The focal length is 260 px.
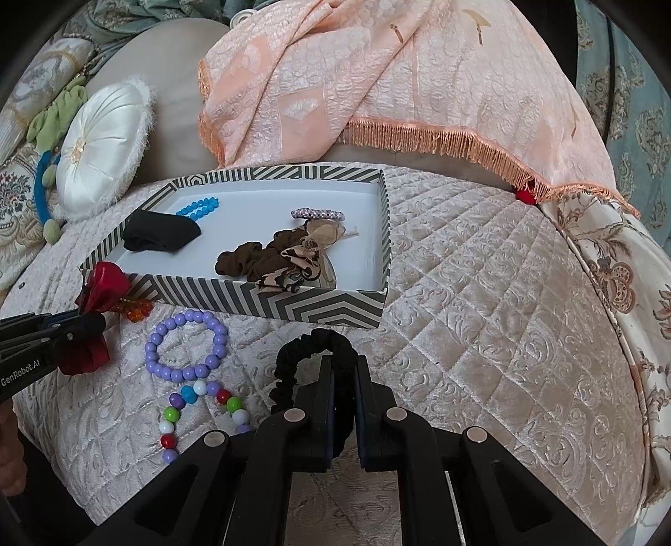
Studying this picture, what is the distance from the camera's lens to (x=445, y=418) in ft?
0.415

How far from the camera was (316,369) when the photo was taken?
150 mm

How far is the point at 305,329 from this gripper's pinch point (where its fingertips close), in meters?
0.051

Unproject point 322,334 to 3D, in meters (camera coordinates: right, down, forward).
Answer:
(-0.008, 0.019, 0.132)

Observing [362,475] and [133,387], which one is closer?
[362,475]

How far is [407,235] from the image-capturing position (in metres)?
0.257

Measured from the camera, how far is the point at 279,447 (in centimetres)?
6.2

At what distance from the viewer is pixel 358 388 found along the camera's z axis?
9.5cm

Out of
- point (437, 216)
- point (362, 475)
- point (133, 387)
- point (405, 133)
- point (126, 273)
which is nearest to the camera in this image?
point (362, 475)

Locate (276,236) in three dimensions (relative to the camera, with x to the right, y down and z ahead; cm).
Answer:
(-5.3, -5.4, 21.9)

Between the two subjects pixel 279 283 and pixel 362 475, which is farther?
pixel 279 283

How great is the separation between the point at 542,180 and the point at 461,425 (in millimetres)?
512

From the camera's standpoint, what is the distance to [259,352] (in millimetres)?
160

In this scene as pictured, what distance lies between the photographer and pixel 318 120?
36.4 centimetres

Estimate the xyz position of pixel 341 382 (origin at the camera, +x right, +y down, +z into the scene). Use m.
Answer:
(0.002, 0.038, 0.111)

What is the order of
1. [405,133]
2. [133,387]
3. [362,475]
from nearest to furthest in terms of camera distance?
[362,475] → [133,387] → [405,133]

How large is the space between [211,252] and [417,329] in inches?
8.19

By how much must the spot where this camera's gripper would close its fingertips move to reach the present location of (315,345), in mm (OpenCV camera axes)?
(-12, -12, 1)

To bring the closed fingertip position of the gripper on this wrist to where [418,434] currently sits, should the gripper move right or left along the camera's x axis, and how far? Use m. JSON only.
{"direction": "right", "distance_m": 0.023}

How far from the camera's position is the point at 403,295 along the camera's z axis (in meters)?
0.198

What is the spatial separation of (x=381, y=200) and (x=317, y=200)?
0.249 feet

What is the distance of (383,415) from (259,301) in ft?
0.379

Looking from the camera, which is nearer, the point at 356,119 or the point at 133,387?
the point at 133,387

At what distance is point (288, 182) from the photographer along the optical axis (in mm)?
320

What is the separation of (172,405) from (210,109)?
1.631 ft

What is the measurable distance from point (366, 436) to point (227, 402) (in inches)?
3.70

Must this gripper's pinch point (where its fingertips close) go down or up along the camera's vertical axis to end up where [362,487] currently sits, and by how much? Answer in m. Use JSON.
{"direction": "down", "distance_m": 0.057}
